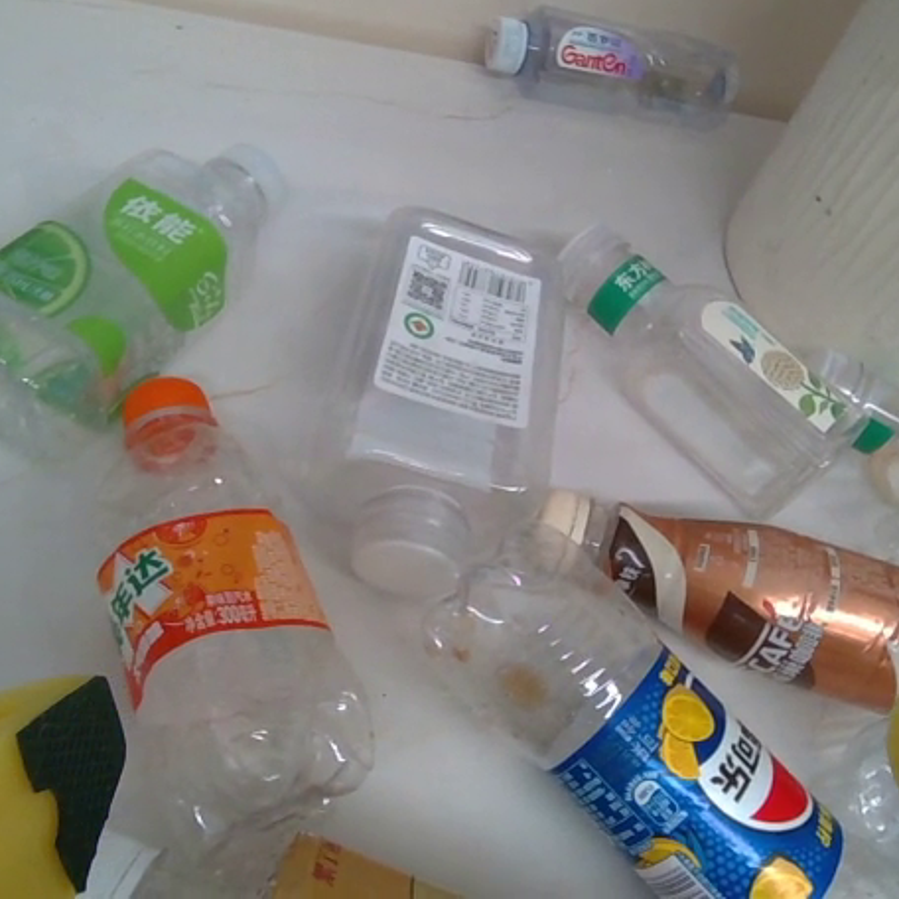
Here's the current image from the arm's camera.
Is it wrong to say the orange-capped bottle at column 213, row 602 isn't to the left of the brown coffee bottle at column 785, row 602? yes
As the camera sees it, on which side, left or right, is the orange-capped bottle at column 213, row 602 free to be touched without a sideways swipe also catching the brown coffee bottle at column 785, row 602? left
